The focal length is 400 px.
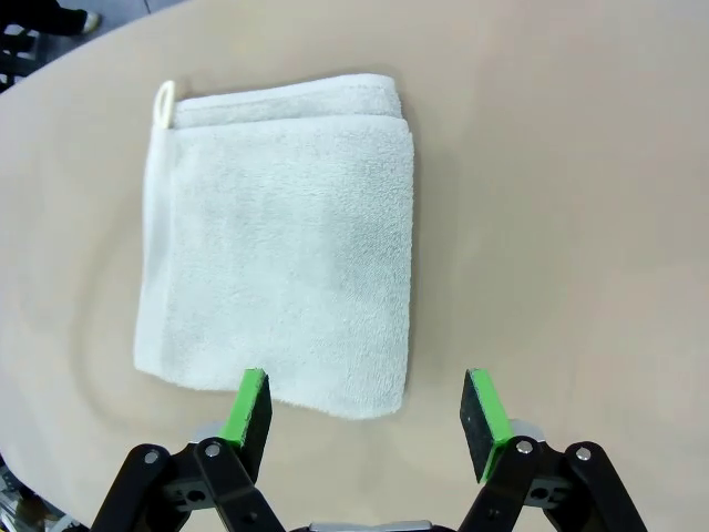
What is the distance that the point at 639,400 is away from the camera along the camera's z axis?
0.207 m

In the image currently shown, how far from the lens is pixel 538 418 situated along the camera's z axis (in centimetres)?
22.7

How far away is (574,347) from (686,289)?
0.084 meters

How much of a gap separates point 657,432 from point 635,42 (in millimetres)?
254

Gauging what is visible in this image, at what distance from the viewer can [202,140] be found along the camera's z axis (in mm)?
238

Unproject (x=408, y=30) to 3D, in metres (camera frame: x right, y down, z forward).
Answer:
(0.030, -0.139, 0.197)

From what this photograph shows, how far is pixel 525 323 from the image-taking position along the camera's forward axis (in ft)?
0.711

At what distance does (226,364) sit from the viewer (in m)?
0.265

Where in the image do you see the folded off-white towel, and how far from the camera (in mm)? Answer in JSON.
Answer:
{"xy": [283, 245], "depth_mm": 241}

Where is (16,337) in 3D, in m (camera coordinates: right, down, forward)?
(-0.416, 0.076, 0.359)

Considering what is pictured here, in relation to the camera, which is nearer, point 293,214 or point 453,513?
point 293,214

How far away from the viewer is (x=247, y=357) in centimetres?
26.3

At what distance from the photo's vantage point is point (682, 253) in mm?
183

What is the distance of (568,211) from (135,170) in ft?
0.951

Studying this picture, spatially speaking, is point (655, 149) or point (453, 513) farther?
point (453, 513)

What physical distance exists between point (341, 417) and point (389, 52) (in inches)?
8.91

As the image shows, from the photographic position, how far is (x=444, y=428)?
243 mm

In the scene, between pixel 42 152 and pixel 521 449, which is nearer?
pixel 521 449
